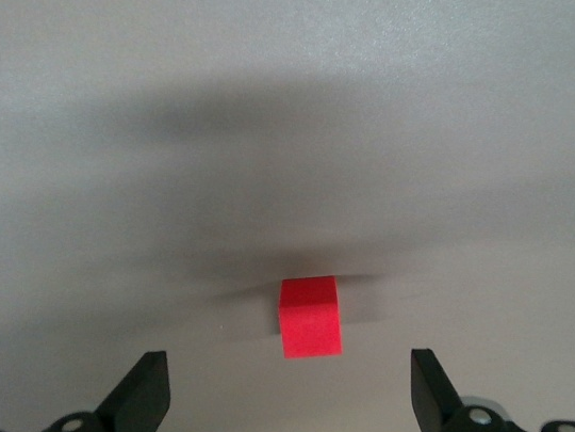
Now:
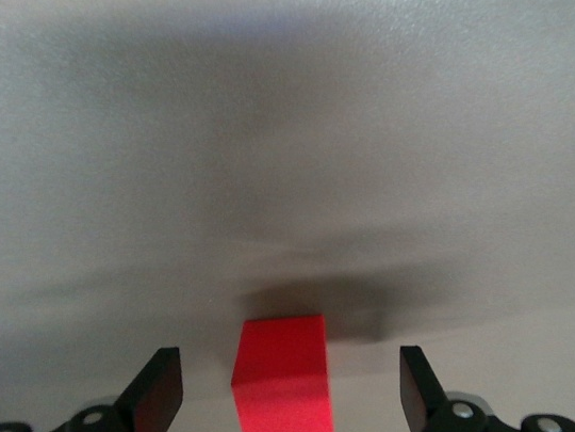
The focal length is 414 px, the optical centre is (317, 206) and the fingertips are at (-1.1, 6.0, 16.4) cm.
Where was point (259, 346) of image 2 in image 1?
[293, 291]
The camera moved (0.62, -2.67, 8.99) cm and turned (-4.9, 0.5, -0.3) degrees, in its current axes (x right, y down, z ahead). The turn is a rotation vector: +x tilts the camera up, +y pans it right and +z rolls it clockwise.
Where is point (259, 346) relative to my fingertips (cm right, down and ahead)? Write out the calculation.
In image 1: (293, 291)
Lens distortion: small
Corrected for the turn = (293, 291) rotated by (4.9, -0.5, 0.3) degrees = (289, 255)
Parallax in y = 255 - 346 = -91 px
Pixels from centre = 255 - 206 = 49 px
Depth = (focal length * move down - pixels from centre * move ahead) / parallax = (414 * (-2.67) - 49 * 8.99) / (-91) = (-1105.38 - 440.51) / (-91) = -1545.89 / (-91) = 17.0 cm
Right of the camera = (x - centre x) * depth / focal length = (259 - 317) * 17.0 / 414 = -2.4 cm
Down from the camera = (y - centre y) * depth / focal length = (346 - 206) * 17.0 / 414 = 5.7 cm
Offset = (right, down, depth) - fingertips = (-2.4, 5.7, 17.0) - (-1.1, 6.0, 16.4) = (-1.3, -0.3, 0.6) cm
Between the fingers? maybe
